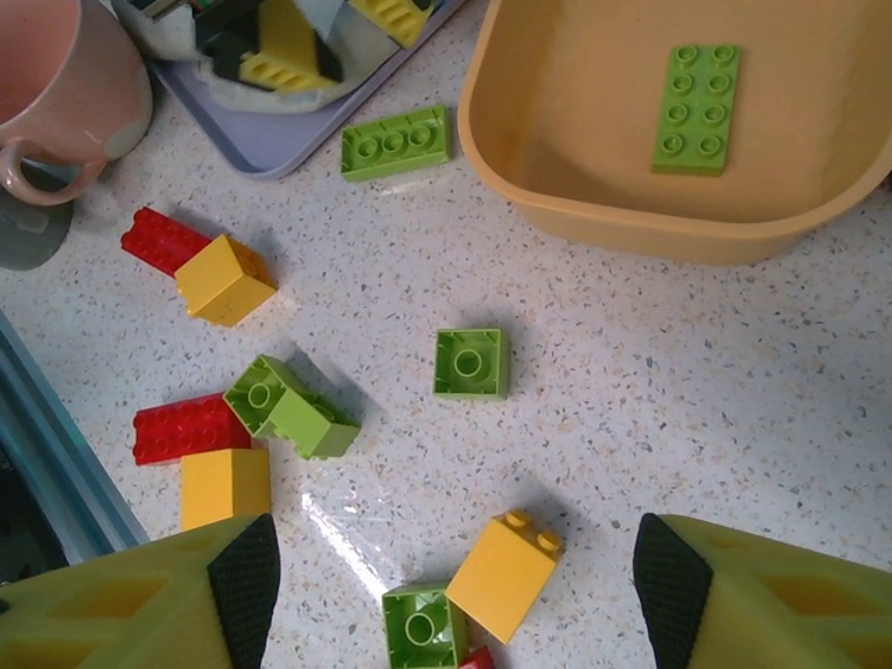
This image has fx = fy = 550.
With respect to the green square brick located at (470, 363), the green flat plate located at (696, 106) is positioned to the right in the frame.
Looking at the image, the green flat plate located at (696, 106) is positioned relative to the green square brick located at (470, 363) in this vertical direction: up.
